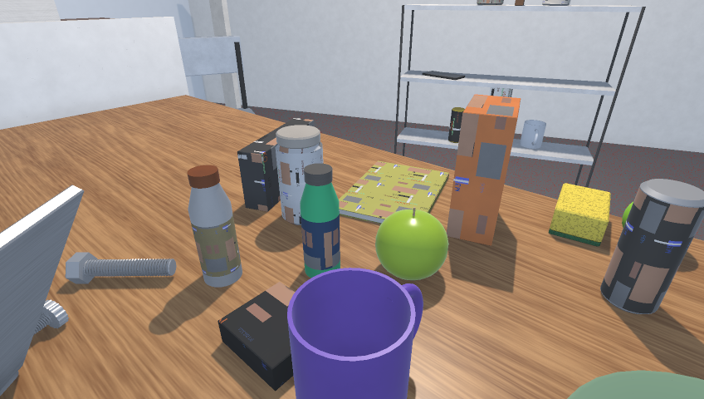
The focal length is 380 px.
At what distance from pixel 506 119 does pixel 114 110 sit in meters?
1.112

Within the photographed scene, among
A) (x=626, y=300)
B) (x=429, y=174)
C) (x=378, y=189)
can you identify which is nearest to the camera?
(x=626, y=300)

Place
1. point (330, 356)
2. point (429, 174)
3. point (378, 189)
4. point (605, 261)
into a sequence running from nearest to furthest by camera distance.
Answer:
point (330, 356), point (605, 261), point (378, 189), point (429, 174)

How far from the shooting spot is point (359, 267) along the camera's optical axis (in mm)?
467

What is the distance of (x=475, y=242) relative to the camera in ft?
1.682

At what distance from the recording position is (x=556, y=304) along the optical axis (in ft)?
1.346

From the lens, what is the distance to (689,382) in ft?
0.996

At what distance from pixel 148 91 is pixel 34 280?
43.06 inches

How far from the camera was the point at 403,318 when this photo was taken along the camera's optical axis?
278mm

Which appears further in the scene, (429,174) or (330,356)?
(429,174)

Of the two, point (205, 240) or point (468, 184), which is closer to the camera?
point (205, 240)

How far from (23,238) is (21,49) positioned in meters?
1.035

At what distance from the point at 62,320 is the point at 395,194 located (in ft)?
1.465

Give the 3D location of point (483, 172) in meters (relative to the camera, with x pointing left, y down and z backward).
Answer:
(-0.160, -0.033, -0.467)

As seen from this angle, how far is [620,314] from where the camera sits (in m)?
0.397

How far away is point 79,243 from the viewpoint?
51.3 cm

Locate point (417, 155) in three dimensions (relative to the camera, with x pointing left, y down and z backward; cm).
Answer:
(-48.0, -32.1, -282.0)

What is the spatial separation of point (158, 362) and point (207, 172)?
0.596 ft

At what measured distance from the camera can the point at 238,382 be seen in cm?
32.8

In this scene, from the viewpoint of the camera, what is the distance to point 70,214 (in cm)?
25.3

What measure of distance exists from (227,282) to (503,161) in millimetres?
350

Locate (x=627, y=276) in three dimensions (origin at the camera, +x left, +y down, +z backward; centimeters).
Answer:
(-27.7, 7.7, -38.6)
